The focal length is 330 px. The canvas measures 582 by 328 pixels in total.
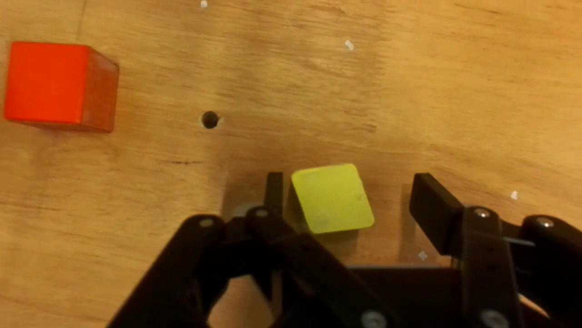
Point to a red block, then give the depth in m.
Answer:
(47, 84), 0.172 m

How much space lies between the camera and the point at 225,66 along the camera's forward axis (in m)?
0.210

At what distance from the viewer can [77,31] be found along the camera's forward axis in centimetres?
21.3

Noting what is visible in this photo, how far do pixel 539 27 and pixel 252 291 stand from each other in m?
0.241

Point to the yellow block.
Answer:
[333, 198]

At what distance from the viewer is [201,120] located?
0.207 m

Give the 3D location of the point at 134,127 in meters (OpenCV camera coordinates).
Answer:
(-0.098, -0.024, 0.207)

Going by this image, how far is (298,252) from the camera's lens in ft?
0.301

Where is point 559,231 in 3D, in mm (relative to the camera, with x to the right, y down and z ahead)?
(87, 22, 109)

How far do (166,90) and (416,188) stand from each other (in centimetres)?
15.8

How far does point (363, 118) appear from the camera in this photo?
20.6 centimetres

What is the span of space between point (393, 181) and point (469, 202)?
4.7 centimetres

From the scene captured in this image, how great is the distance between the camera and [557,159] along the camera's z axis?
0.203 m

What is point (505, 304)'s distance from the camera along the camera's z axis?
0.071 m

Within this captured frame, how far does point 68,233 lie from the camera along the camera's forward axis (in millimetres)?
202

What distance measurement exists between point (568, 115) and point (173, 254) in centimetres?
23.8
